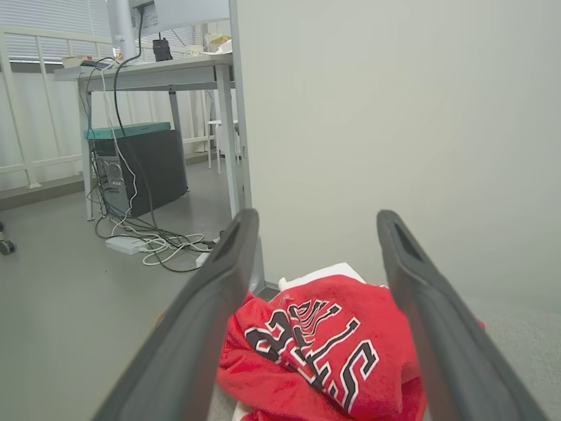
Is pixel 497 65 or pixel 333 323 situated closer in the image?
pixel 333 323

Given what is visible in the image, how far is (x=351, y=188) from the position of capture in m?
0.76

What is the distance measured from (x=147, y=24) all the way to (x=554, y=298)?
1641 mm

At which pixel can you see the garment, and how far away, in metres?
(322,359), 0.265 metres

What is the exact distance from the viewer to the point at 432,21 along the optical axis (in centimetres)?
55.3

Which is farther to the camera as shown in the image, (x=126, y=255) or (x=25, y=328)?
(x=126, y=255)

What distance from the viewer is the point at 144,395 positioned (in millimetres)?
59

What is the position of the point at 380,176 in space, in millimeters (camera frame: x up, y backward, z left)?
(80, -710, -238)

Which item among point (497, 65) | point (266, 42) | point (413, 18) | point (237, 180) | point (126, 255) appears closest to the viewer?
point (497, 65)

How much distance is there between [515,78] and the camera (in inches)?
19.72

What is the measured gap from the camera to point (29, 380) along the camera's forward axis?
89.0cm

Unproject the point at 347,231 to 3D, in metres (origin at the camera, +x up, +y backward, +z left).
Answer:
(-0.058, -0.809, -0.179)

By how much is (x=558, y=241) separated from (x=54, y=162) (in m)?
3.02

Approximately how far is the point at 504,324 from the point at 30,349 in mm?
1233

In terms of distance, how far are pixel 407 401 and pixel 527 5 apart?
65.0cm

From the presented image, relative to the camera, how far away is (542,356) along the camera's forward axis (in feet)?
0.94

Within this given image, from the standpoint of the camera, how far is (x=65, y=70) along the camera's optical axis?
1.55 metres

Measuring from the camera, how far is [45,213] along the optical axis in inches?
87.25
